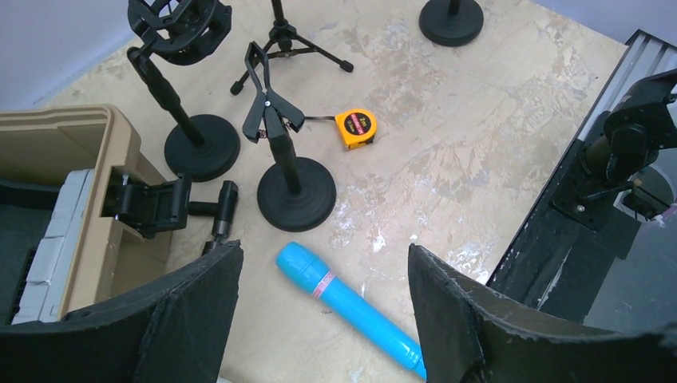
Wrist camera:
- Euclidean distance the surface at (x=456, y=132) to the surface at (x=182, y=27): 38.9 centimeters
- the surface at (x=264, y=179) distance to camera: 48.0 centimeters
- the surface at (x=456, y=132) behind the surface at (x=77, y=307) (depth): 26.4 centimeters
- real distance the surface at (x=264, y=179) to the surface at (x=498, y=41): 47.1 centimeters
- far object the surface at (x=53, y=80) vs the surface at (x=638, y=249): the surface at (x=53, y=80)
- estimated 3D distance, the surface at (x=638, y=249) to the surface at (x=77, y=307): 62.1 centimeters
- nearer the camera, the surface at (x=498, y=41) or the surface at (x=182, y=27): the surface at (x=182, y=27)
